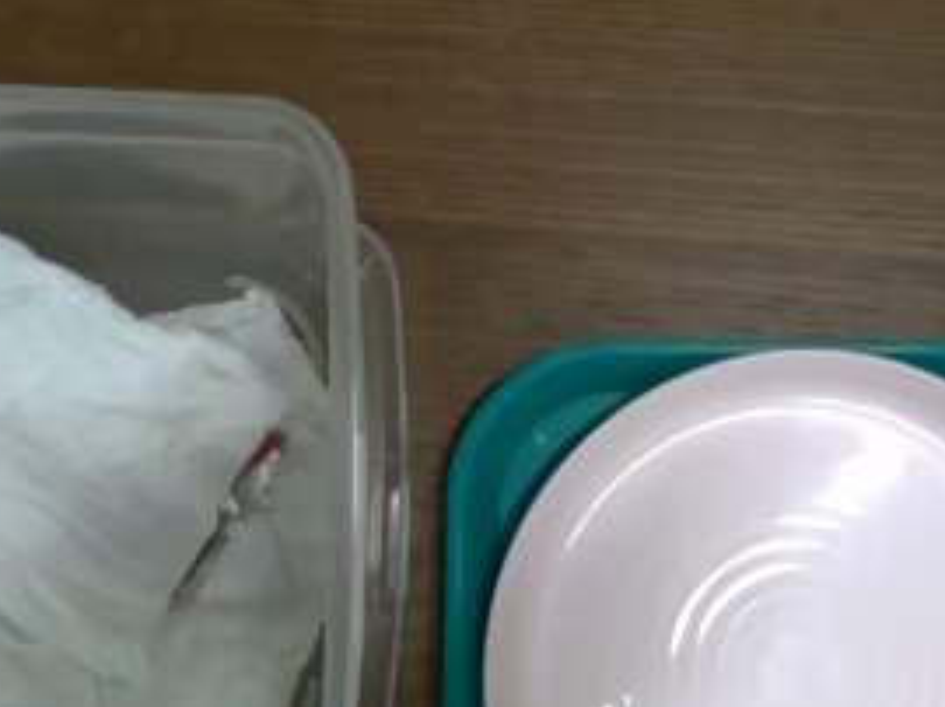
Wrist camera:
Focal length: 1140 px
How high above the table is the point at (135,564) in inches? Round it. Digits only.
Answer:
2
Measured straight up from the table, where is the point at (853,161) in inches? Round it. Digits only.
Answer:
0
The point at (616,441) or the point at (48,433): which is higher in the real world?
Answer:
point at (48,433)
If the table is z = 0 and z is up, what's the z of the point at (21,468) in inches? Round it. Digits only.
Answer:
2
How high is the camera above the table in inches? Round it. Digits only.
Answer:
14
